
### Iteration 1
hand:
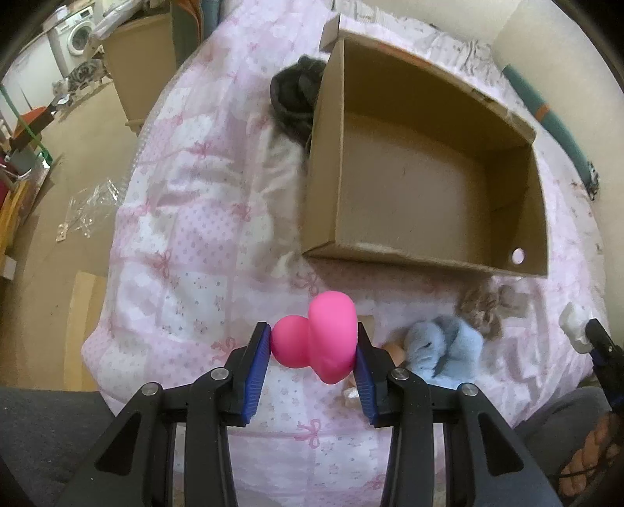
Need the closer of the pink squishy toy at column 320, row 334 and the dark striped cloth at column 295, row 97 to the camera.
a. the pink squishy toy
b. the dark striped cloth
a
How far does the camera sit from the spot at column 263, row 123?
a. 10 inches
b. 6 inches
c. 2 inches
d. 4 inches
a

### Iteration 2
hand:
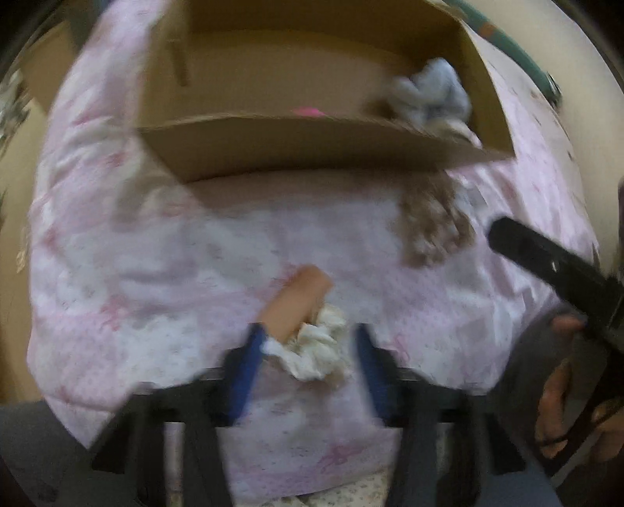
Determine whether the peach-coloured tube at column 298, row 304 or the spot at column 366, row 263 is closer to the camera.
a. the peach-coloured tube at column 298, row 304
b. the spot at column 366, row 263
a
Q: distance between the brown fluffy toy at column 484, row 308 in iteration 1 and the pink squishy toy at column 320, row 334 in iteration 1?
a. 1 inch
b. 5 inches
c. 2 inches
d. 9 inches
d
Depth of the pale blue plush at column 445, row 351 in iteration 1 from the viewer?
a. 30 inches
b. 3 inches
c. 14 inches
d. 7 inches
d

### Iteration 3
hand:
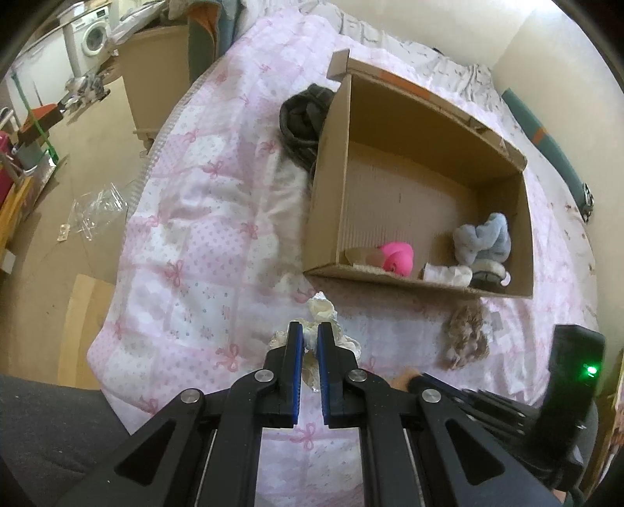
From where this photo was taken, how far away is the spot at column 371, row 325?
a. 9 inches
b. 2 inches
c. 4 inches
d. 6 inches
a
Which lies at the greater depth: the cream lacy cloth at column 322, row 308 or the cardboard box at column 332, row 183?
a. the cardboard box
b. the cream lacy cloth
a
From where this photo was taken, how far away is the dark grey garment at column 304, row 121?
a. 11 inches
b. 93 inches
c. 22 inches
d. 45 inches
a
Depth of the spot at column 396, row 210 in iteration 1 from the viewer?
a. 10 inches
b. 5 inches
a
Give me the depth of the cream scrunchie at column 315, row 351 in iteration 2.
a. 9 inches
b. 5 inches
b

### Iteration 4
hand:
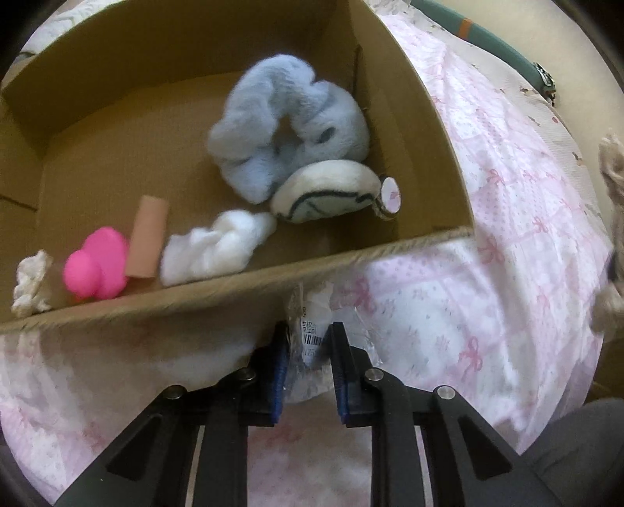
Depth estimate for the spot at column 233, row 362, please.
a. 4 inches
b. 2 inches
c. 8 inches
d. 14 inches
a

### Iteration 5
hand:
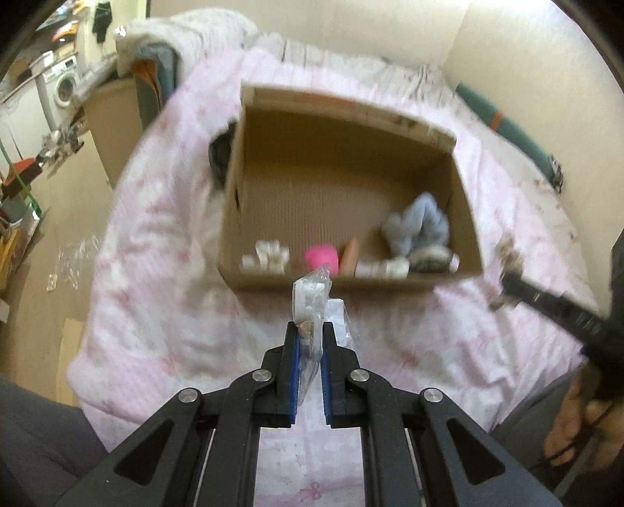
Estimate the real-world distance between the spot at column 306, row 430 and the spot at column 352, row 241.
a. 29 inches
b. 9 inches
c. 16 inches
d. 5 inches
b
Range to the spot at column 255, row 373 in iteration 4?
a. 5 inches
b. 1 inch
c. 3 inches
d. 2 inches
c
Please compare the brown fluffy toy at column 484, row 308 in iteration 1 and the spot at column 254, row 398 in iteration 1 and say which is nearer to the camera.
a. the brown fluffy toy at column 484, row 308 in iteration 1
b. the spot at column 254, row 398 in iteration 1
b
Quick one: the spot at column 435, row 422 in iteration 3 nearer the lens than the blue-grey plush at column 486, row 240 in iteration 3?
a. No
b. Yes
b
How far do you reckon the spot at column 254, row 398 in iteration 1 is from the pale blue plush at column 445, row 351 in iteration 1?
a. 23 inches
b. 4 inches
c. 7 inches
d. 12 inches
c
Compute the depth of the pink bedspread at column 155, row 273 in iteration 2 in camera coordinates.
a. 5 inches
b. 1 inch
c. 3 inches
a
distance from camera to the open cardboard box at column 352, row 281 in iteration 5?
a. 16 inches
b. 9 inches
b
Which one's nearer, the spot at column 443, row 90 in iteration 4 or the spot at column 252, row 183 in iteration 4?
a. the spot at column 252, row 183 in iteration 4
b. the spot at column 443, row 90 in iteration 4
a
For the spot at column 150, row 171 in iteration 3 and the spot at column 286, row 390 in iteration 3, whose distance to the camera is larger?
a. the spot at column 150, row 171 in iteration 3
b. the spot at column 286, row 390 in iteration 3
a
